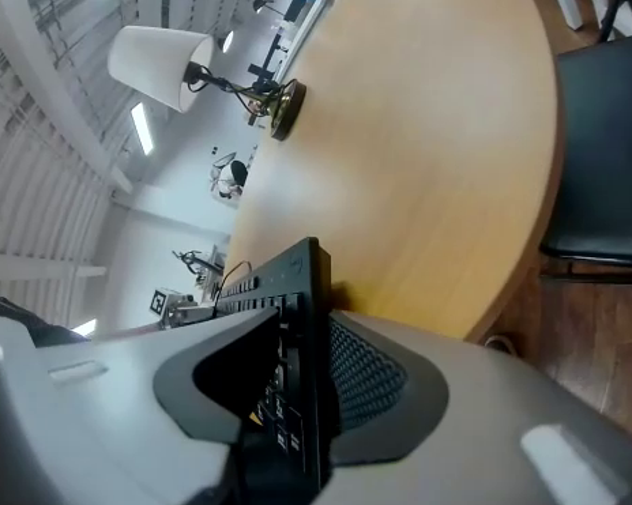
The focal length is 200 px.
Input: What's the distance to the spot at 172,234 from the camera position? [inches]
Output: 147.5 in
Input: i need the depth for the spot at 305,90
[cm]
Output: 31.7 cm
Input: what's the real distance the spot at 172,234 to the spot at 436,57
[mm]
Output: 4780 mm
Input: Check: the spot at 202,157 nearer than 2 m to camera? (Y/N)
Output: N
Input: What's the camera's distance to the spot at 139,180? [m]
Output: 3.295 m
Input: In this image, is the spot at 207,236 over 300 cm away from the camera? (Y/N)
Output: Y
